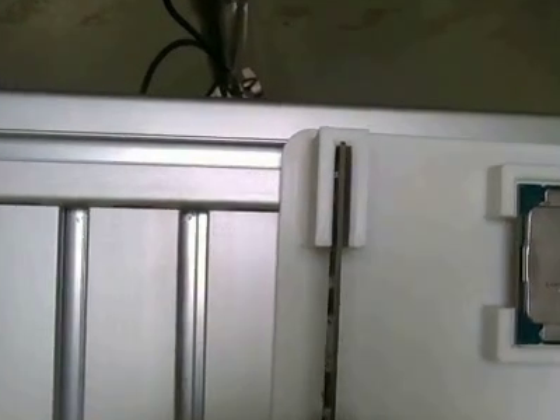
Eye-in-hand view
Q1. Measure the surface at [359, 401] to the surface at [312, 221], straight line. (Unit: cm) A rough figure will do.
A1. around 6 centimetres

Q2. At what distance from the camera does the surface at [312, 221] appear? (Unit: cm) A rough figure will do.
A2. around 17 centimetres

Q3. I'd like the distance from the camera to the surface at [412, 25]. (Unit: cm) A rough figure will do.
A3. around 109 centimetres

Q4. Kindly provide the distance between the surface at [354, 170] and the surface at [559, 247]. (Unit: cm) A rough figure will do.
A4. around 7 centimetres

